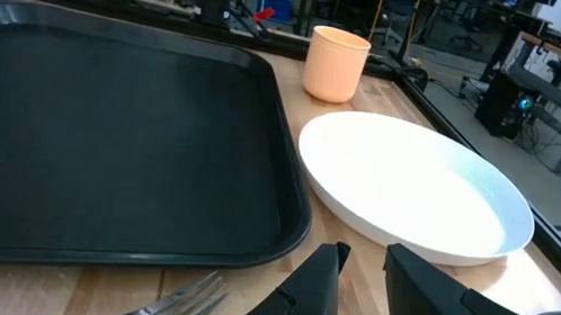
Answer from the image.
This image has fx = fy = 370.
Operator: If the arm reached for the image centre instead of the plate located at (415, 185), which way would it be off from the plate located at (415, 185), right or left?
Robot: Left.
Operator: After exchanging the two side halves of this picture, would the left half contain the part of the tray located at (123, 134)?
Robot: No.
